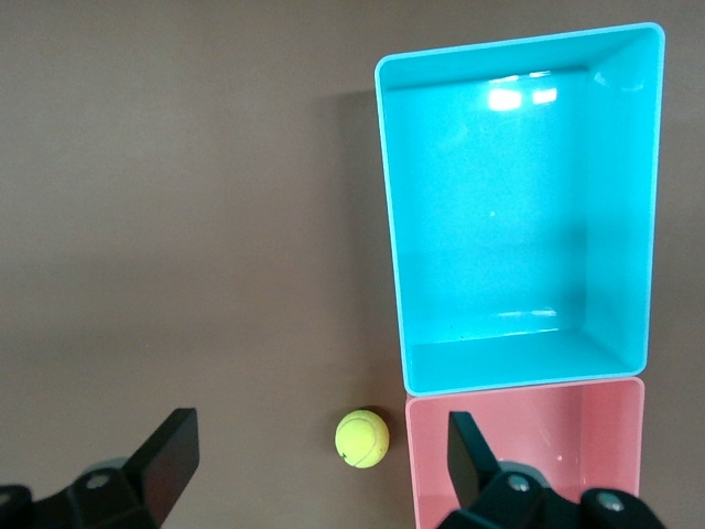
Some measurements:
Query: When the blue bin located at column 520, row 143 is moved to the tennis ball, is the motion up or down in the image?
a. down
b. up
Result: a.
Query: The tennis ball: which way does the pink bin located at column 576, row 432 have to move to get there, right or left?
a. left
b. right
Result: a.
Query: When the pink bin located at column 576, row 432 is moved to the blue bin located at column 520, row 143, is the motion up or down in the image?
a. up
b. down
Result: a.
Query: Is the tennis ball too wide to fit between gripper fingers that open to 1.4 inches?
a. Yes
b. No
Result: a.
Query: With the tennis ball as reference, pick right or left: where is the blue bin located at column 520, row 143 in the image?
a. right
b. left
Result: a.
